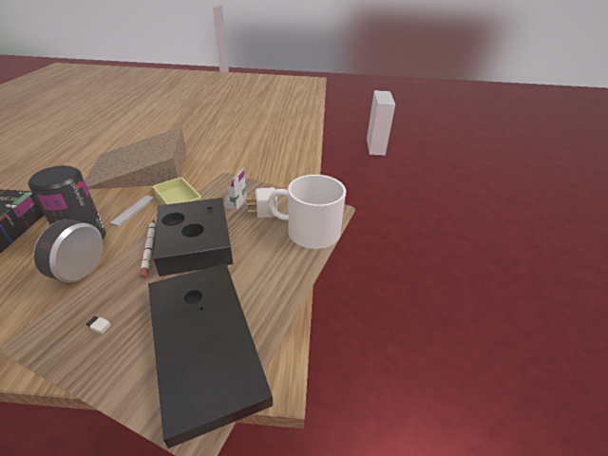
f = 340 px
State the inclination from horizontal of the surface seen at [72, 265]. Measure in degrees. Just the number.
90
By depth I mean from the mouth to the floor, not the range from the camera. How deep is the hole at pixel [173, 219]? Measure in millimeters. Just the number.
16
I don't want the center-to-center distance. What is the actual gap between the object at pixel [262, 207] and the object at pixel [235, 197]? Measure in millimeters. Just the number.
18
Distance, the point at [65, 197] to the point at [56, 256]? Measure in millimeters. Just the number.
92
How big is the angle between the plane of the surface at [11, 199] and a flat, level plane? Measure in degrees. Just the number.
0
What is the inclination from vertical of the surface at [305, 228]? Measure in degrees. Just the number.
0
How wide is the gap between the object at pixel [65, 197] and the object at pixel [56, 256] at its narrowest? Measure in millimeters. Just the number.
8
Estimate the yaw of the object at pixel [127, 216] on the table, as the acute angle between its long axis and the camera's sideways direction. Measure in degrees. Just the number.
70
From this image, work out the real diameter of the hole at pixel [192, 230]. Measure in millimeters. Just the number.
34
